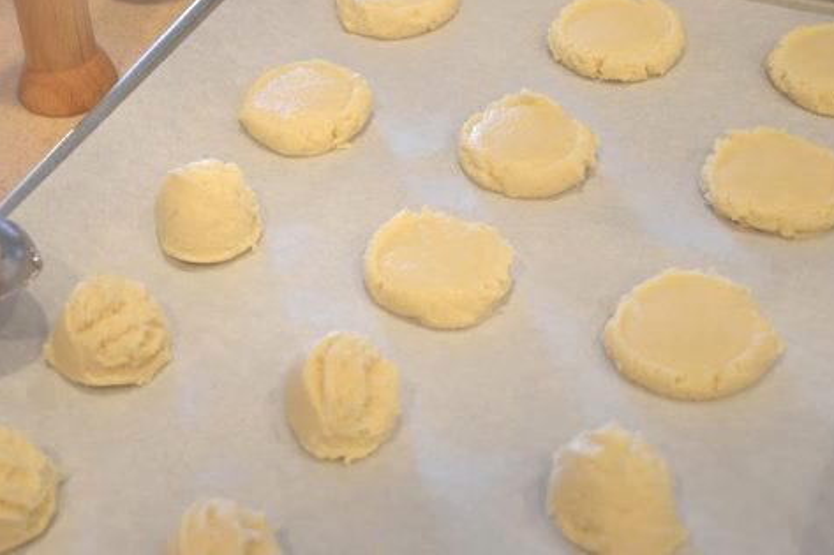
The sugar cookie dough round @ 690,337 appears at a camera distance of 65.0 centimeters.
